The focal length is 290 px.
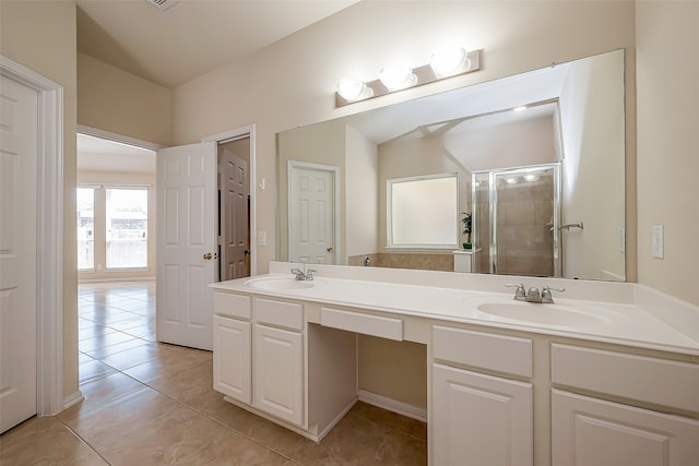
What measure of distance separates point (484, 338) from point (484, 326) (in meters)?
0.04

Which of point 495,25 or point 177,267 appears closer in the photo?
point 495,25

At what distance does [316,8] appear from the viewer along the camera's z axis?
2.02 metres

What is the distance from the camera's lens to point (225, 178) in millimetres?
3061

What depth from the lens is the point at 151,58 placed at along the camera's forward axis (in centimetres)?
259

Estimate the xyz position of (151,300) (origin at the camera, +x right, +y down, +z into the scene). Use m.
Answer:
(-3.30, 1.13, 4.90)

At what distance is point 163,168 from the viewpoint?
9.86 feet

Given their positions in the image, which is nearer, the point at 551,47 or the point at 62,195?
the point at 551,47

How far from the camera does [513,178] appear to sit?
1501 mm

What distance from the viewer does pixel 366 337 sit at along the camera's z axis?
1.98 m

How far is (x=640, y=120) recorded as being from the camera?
1.23 metres

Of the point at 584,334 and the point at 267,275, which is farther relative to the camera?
the point at 267,275

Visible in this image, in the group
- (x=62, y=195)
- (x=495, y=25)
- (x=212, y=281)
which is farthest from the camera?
(x=212, y=281)

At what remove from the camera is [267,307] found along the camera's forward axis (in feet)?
5.32

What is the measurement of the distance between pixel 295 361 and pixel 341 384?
17.7 inches

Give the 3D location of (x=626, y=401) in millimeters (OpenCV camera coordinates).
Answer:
(827, 502, 879)

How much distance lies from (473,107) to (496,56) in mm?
267

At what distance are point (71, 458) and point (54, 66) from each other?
2.23m

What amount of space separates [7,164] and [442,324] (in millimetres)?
2434

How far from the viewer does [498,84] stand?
1.52m

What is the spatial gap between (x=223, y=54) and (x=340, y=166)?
1.57 m

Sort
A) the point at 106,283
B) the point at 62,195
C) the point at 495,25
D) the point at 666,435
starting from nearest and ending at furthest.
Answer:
the point at 666,435
the point at 495,25
the point at 62,195
the point at 106,283

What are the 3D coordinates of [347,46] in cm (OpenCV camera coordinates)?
(-1, -128, 202)
